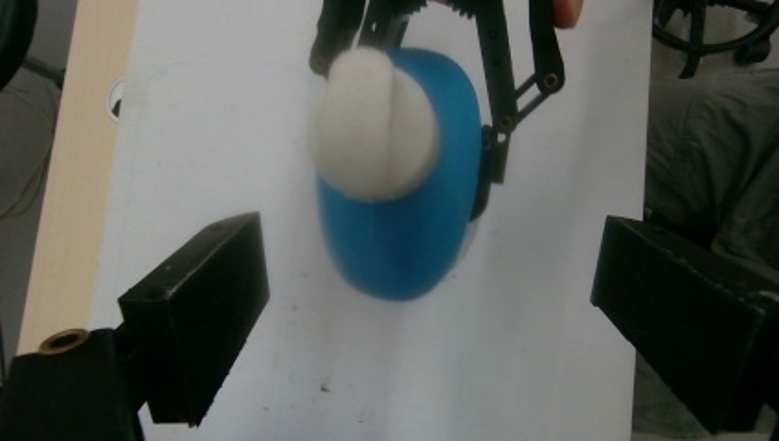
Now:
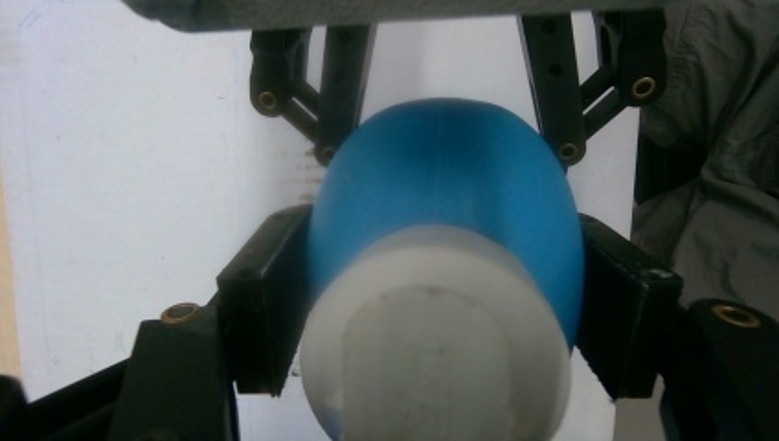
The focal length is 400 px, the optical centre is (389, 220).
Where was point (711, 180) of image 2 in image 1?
[721, 254]
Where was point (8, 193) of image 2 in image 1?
[108, 205]
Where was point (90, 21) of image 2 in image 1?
[203, 78]
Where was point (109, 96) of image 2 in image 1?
[205, 134]
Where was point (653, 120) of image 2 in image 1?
[664, 198]
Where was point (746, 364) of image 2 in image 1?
on the gripper
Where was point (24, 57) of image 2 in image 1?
[148, 102]
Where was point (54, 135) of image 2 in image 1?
[155, 161]
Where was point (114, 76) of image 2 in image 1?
[212, 119]
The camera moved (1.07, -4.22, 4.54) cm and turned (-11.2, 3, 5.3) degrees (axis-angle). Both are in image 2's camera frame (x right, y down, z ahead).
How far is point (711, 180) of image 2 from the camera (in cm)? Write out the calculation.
In image 1: (721, 254)
Lens distortion: small
Without the rotation = (721, 254) rotated by (11.2, -3, -5.3) degrees = (688, 147)
Disparity in y = 147 - 180 = -33 px
Pixels from centre = 147 - 220 = -73 px
Depth = (focal length × move down - pixels from centre × move ahead) / disparity = (400 × (-4.22) - (-73) × 4.54) / (-33) = (-1688 - (-331.42)) / (-33) = -1356.58 / (-33) = 41.1 cm
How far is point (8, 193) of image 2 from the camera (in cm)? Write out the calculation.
In image 1: (108, 205)
Lens distortion: small
Without the rotation = (108, 205) rotated by (11.2, -3, -5.3) degrees = (65, 152)
Disparity in x = 65 - 8 = 57 px
Pixels from centre = 65 - 389 = -324 px
Depth = (focal length × move right - pixels from centre × move ahead) / disparity = (400 × 1.07 - (-324) × 4.54) / 57 = (428 - (-1470.96)) / 57 = 1898.96 / 57 = 33.3 cm
